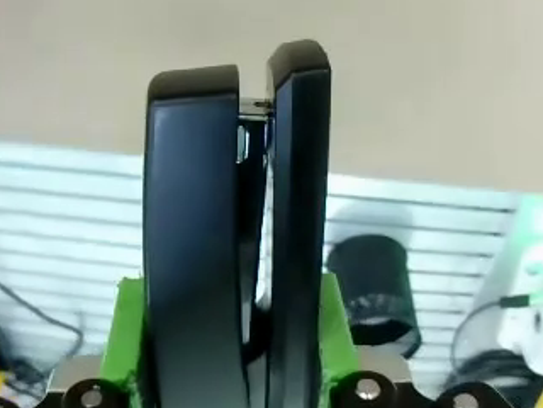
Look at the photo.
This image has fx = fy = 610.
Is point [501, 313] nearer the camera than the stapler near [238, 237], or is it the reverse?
stapler near [238, 237]

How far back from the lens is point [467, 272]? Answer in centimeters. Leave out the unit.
61.8

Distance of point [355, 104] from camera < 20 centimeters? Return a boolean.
False

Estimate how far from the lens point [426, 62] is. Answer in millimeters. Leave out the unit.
300

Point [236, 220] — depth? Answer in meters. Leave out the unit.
0.110

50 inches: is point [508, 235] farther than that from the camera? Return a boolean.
False

